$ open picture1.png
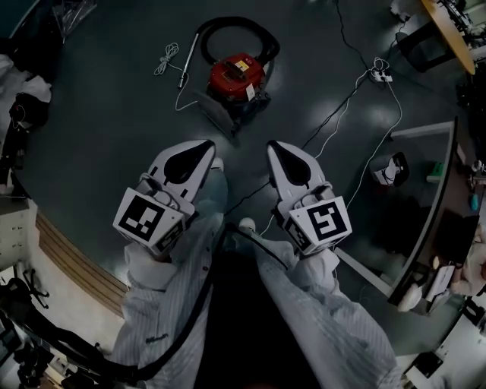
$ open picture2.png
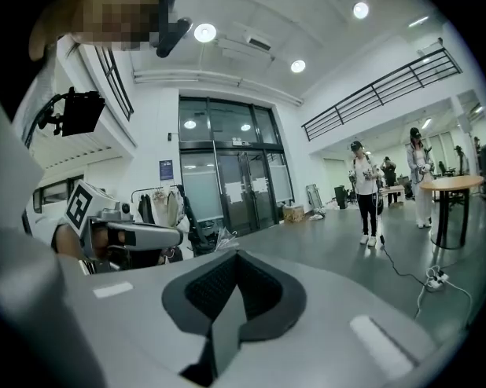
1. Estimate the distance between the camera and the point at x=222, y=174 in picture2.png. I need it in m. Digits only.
3.25
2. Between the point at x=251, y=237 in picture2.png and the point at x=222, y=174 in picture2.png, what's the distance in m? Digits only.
1.90
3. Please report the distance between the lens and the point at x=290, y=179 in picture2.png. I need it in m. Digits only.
4.18
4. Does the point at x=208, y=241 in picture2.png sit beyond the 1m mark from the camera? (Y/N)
Y.
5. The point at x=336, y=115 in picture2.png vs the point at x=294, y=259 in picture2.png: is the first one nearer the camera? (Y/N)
N.
